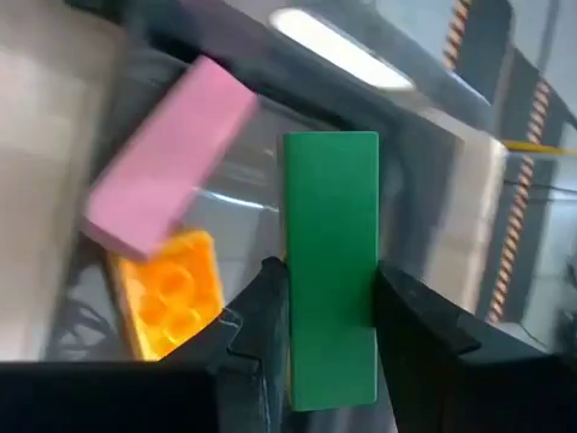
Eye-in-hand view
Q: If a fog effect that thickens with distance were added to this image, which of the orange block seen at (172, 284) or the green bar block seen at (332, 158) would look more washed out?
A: the orange block
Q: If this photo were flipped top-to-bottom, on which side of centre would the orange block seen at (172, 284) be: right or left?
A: left
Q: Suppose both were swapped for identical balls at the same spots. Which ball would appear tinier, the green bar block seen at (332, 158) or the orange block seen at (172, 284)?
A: the orange block
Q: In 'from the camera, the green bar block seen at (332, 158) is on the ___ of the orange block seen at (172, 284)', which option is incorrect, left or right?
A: left
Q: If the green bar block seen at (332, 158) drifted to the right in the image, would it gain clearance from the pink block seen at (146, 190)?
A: yes
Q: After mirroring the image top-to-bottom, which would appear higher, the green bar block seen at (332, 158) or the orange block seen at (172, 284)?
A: the orange block
